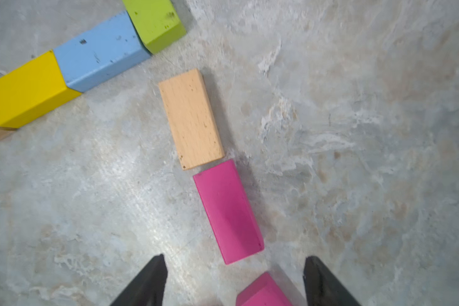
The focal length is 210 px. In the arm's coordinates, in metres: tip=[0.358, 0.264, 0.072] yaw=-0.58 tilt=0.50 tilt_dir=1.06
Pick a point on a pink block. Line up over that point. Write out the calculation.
Pink block: pixel (234, 224)
Where the gripper would land: (242, 232)
Error right in the picture: about -0.006 m
Error up in the picture: about 0.005 m
Picture right, in the arm's axes = (cos(yaw), sin(yaw)) = (cos(-0.58), sin(-0.58)) = (0.836, -0.548)
Picture up, in the arm's axes = (-sin(yaw), cos(yaw)) = (0.548, 0.836)
Move = error right * picture right + error up * picture up = -0.006 * (0.836, -0.548) + 0.005 * (0.548, 0.836) = (-0.002, 0.007) m
Goal = tip + move = (0.358, 0.264) + (-0.002, 0.007) = (0.356, 0.271) m
Length of the move = sqrt((-0.002)^2 + 0.007^2) = 0.007 m
Lined up before moving (within 0.02 m)? 0.007 < 0.02, so yes
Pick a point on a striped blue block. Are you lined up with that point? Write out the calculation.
Striped blue block: pixel (106, 50)
Where the gripper would land: (242, 232)
Error right in the picture: about -0.096 m
Error up in the picture: about 0.116 m
Picture right, in the arm's axes = (cos(yaw), sin(yaw)) = (cos(-0.58), sin(-0.58)) = (0.836, -0.548)
Picture up, in the arm's axes = (-sin(yaw), cos(yaw)) = (0.548, 0.836)
Move = error right * picture right + error up * picture up = -0.096 * (0.836, -0.548) + 0.116 * (0.548, 0.836) = (-0.017, 0.150) m
Goal = tip + move = (0.358, 0.264) + (-0.017, 0.150) = (0.341, 0.414) m
Length of the move = sqrt((-0.017)^2 + 0.150^2) = 0.151 m
Lined up (within 0.02 m)? 0.151 >= 0.02, so no
